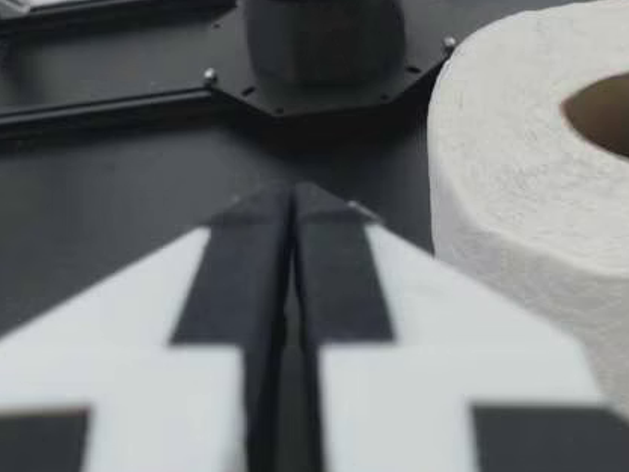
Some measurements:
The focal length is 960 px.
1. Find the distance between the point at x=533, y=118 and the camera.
Roughly 0.285 m from the viewpoint.
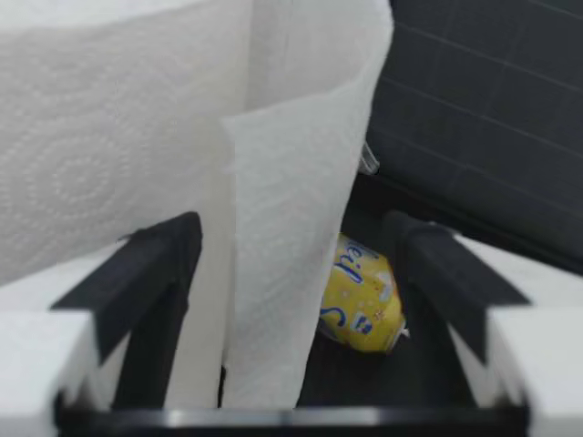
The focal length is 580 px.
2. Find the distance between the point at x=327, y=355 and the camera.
Roughly 0.401 m from the viewpoint.
